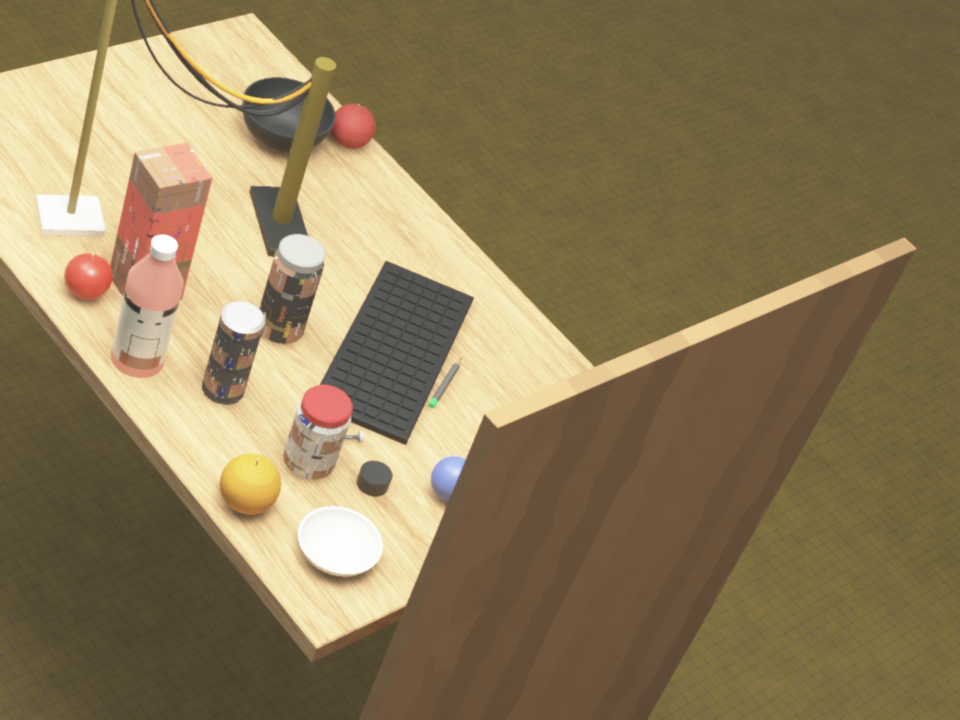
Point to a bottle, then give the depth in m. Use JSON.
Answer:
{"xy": [148, 311], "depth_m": 2.450}

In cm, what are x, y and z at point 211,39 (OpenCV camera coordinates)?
(-39.5, -47.2, 304.7)

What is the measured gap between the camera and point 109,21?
97.18 inches

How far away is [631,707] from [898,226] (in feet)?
7.197

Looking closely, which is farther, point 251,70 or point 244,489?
point 251,70

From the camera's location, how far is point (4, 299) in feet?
12.442

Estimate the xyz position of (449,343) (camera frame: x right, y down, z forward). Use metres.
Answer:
(-0.040, -0.022, 2.707)

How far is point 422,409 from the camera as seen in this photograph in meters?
2.615

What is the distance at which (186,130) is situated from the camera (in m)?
2.884

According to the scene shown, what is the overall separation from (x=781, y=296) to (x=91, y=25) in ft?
8.544

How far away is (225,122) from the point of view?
2921 mm

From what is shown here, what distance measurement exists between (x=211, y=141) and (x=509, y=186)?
162.6 cm

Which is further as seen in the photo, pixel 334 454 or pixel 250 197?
pixel 250 197

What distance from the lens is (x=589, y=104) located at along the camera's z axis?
4.745 meters

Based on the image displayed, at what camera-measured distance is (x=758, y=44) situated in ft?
16.823

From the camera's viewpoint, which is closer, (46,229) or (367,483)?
(367,483)

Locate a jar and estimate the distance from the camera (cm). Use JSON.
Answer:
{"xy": [291, 288], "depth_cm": 256.5}

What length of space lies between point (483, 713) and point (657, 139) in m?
2.474

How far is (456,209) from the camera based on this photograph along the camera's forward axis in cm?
434.2
